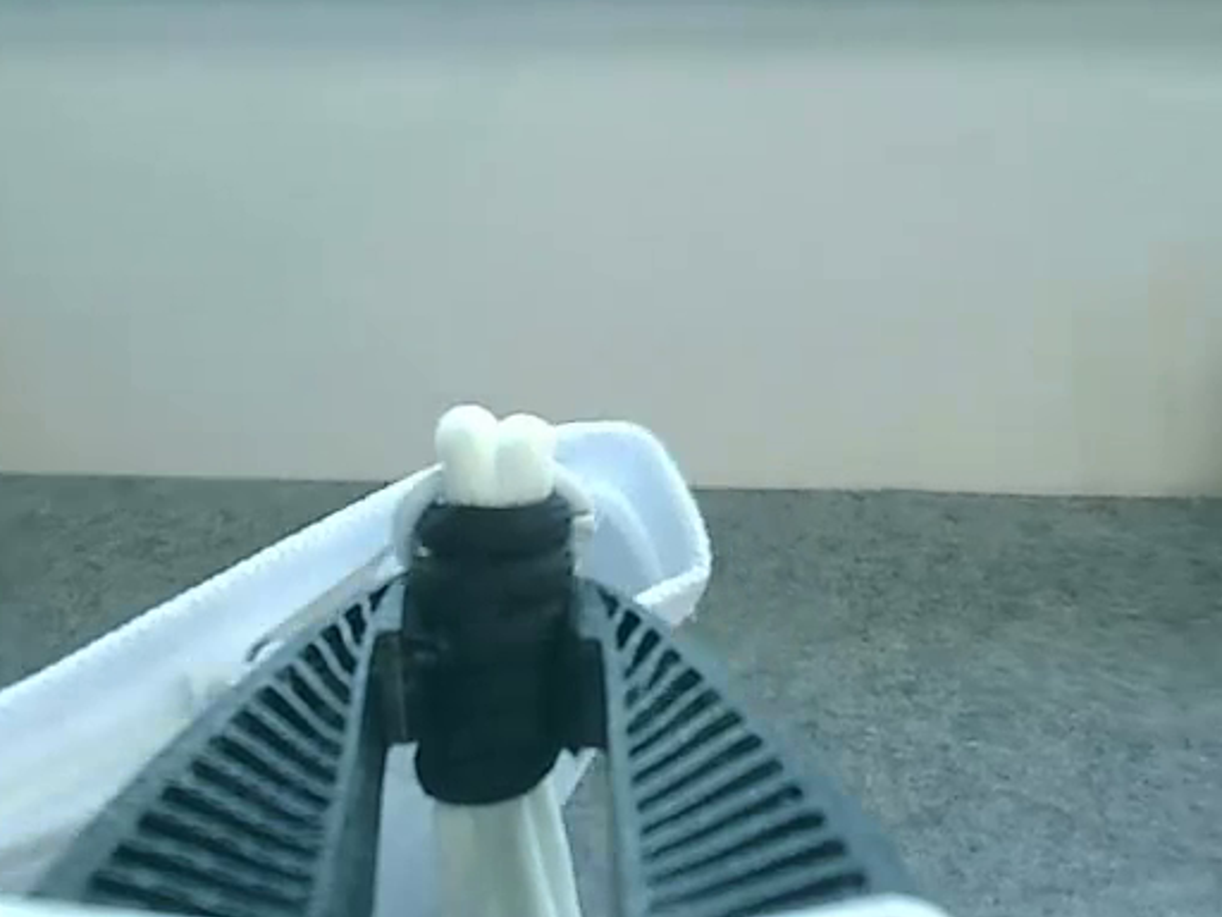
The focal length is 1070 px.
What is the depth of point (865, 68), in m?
0.45
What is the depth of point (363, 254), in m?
0.49
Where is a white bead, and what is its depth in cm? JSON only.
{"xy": [483, 452], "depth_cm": 11.2}
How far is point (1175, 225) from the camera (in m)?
0.47
